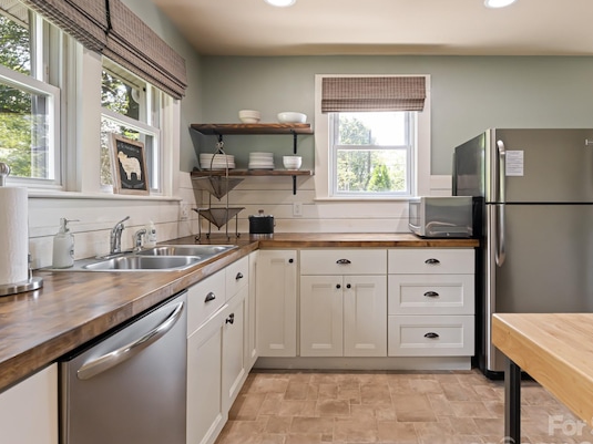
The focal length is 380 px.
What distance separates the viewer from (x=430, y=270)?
97.8 inches

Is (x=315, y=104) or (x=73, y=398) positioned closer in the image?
(x=73, y=398)

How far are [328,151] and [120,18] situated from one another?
5.75 feet

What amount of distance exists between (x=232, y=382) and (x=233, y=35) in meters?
2.32

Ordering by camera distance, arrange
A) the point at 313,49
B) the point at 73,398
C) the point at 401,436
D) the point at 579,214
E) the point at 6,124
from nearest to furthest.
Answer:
the point at 73,398
the point at 6,124
the point at 401,436
the point at 579,214
the point at 313,49

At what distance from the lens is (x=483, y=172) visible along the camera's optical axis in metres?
2.42

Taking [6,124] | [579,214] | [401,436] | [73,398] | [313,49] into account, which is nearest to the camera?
[73,398]

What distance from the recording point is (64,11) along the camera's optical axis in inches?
57.3

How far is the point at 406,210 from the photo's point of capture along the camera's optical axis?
3087mm

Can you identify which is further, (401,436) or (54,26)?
(401,436)

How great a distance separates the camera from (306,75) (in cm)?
310

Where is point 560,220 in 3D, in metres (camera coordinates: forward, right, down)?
(2.32, 1.65, -0.01)

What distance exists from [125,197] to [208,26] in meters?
1.40

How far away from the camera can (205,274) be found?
1512 mm

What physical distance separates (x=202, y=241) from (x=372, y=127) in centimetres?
172

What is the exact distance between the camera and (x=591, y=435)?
72.6 inches

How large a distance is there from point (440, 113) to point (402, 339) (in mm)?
1833

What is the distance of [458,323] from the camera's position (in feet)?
8.19

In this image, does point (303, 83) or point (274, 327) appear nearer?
point (274, 327)

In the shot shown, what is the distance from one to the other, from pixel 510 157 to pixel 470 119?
898mm

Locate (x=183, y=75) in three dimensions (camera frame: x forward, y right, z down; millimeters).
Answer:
(2616, -778, -1012)

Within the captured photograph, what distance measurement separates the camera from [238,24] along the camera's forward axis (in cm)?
258

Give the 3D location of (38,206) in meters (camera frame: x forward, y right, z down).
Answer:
(1.45, -0.97, -0.06)
